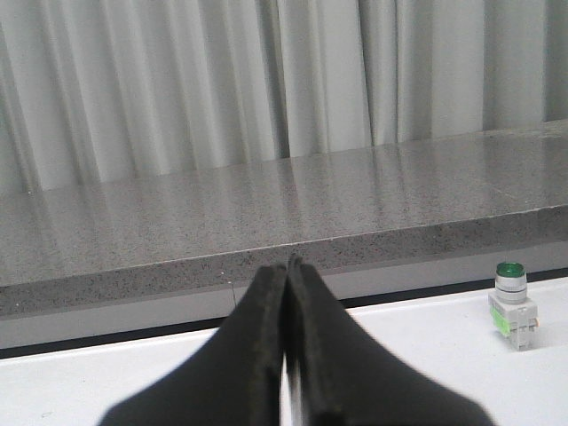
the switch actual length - 9 centimeters
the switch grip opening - 4 centimeters
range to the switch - 42 centimeters
